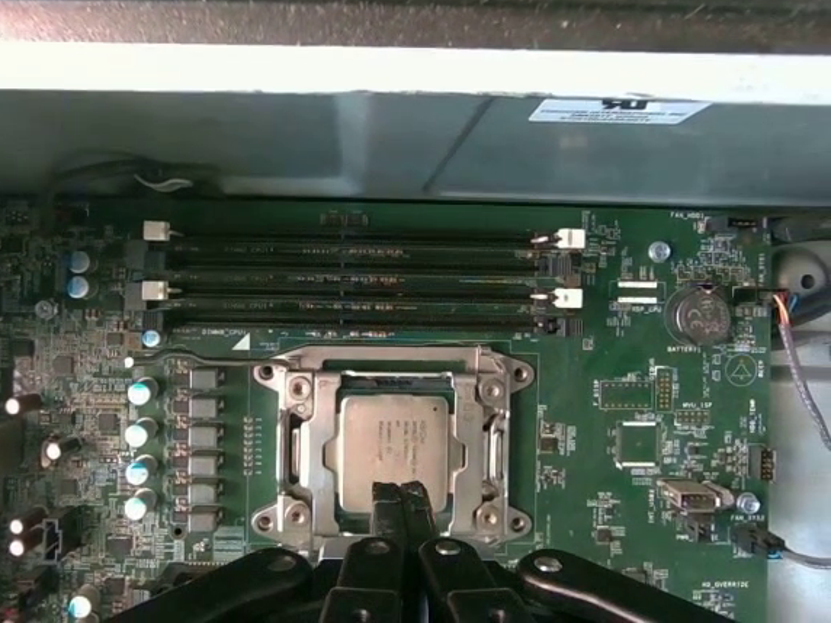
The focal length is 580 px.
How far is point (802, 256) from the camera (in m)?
0.232
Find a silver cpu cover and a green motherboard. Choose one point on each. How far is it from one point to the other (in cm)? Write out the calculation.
Silver cpu cover: pixel (297, 421), depth ≈ 20.8 cm
Green motherboard: pixel (629, 407), depth ≈ 21.5 cm
Difference across the image ≈ 12.4 cm
Depth difference = 21.5 − 20.8 = 0.7 cm
Straight-line distance = √(difference across the image² + depth difference²) = √(12.4² + 0.7²) = 12.4 cm
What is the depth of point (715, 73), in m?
0.066
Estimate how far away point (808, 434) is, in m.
0.231
